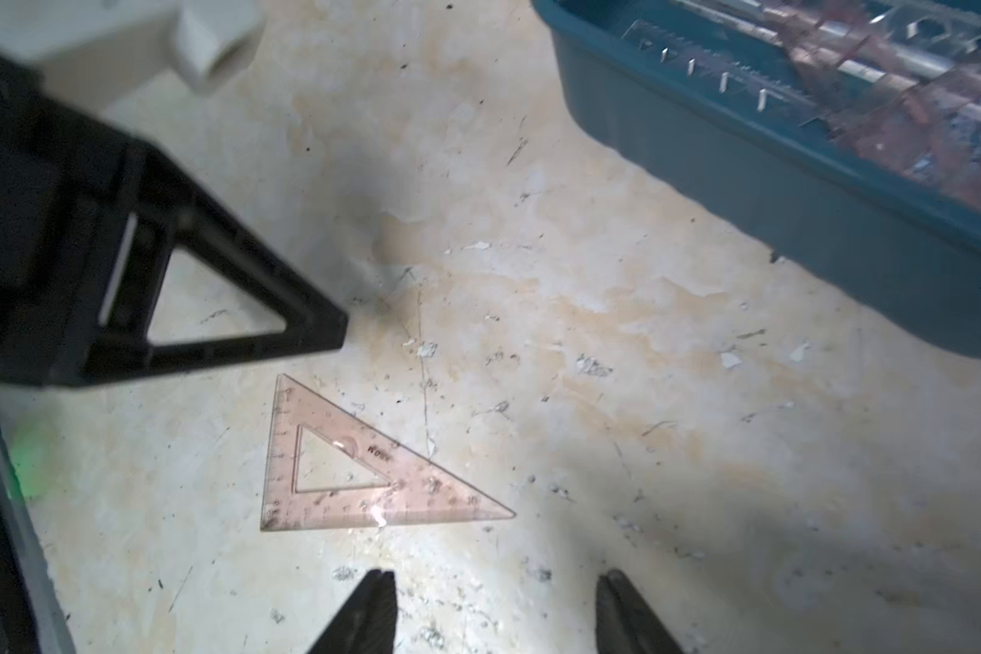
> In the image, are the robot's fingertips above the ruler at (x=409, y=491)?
No.
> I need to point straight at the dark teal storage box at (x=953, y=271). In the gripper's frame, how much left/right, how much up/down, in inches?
Right 5.2 inches, up 2.2 inches.
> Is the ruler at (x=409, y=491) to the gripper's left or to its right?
Left.
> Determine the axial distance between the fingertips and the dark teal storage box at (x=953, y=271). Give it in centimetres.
Around 5.3 centimetres.
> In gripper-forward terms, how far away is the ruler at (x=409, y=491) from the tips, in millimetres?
Around 72 millimetres.
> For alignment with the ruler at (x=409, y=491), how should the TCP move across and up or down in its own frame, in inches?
Left 1.3 inches, down 1.5 inches.
